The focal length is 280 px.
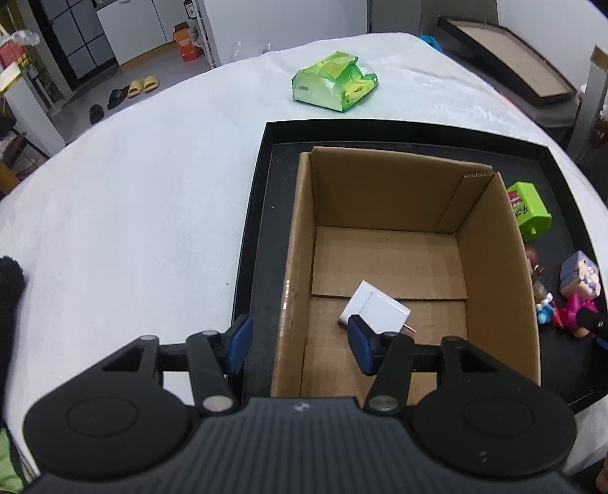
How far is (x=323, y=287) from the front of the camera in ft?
0.777

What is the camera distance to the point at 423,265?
24.0 cm

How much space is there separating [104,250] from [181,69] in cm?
181.7

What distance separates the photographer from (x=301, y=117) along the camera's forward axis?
1.255 feet

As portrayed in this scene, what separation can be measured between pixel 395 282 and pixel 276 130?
0.226 m

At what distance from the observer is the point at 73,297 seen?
0.273m

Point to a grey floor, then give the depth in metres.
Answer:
(149, 64), 1.662 metres

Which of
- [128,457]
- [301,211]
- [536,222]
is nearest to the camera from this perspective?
[128,457]

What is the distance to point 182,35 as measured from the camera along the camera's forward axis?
4.532 feet

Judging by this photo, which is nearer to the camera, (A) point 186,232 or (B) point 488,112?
(A) point 186,232

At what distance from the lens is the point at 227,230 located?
29.4 cm

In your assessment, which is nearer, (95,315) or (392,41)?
(95,315)

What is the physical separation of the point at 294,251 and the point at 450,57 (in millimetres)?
764

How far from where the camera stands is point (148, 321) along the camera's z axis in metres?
0.250

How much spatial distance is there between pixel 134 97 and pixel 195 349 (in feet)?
6.442

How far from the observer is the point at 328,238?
0.260 meters

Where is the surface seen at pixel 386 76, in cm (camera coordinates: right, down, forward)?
(16.0, -32.9, 43.2)

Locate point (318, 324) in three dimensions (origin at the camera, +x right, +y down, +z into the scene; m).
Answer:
(0.015, 0.057, 0.225)
